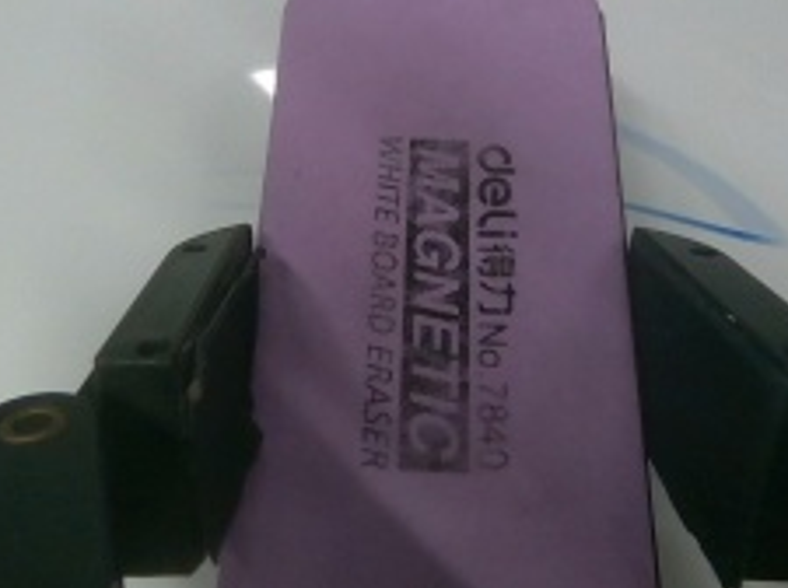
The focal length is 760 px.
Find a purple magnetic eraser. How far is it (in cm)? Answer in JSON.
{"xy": [439, 544], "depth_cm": 7.7}
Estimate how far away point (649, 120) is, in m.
0.142
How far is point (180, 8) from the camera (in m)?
0.157
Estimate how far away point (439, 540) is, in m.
0.077
